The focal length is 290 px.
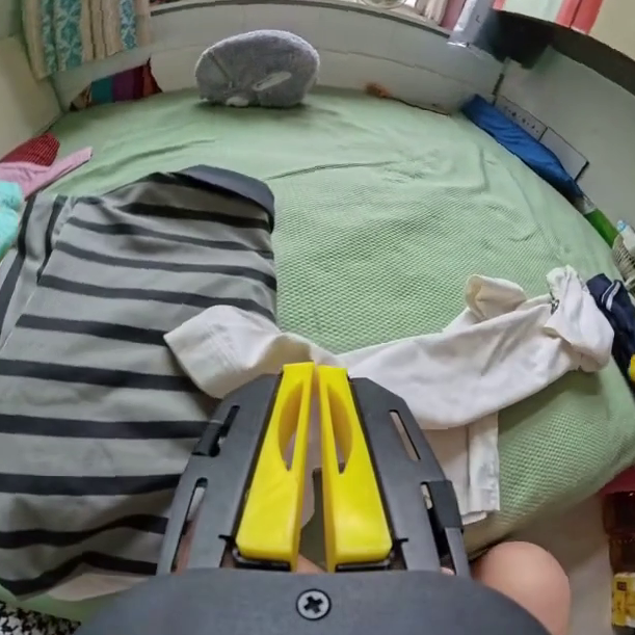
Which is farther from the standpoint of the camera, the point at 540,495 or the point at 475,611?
the point at 540,495

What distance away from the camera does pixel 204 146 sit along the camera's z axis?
26.64 inches

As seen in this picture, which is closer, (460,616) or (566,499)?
(460,616)

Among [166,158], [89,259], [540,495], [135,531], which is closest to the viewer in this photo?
[135,531]

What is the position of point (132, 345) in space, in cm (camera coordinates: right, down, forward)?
(-13.6, 1.5, 19.0)

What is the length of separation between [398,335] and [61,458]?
38.5 cm

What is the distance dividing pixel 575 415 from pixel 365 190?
564 millimetres

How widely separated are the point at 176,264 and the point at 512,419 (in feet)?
1.466

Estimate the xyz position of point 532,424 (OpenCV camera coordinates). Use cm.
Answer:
(31.1, 13.6, 33.0)

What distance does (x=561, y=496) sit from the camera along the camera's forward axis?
29.3 cm

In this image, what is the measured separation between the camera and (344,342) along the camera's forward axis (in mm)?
373

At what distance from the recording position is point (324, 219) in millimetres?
501

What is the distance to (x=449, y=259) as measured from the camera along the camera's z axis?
1.642 feet

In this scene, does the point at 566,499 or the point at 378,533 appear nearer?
the point at 378,533

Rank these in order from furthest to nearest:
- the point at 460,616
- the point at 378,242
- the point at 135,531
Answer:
the point at 378,242, the point at 135,531, the point at 460,616

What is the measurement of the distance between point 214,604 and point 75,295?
23.9cm

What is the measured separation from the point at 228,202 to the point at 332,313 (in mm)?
190

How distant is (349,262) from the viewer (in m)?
0.456

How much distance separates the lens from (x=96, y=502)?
0.125 meters

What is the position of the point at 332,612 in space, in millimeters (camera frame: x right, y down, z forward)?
(3, 53, 35)

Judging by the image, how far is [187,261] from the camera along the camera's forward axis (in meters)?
0.256

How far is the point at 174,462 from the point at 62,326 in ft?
0.427

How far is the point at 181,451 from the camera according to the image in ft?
0.557
